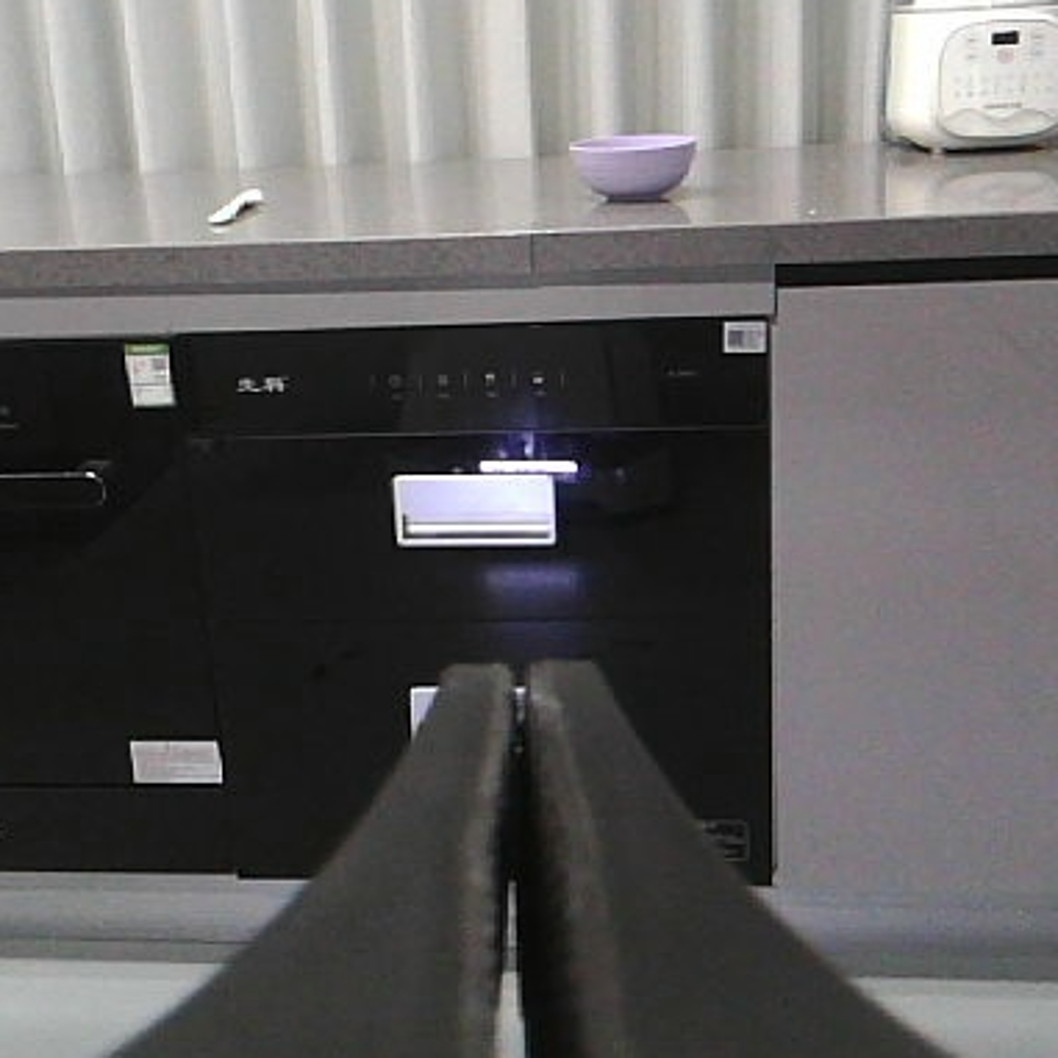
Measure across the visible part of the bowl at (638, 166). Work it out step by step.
True size ≈ 11.0 cm
Edges: (580, 172), (688, 162)
Size in pixels = sqrt((688 - 580)^2 + (172 - 162)^2) = 108 px
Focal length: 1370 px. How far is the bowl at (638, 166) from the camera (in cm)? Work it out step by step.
Depth = focal length * true size / size in pixels = 1370 * 11.0 / 108 = 139.5 cm
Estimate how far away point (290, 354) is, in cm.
134.8
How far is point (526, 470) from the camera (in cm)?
136.0
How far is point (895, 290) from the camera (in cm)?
125.8
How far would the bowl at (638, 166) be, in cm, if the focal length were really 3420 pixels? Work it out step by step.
Depth = focal length * true size / size in pixels = 3420 * 11.0 / 108 = 348.3 cm
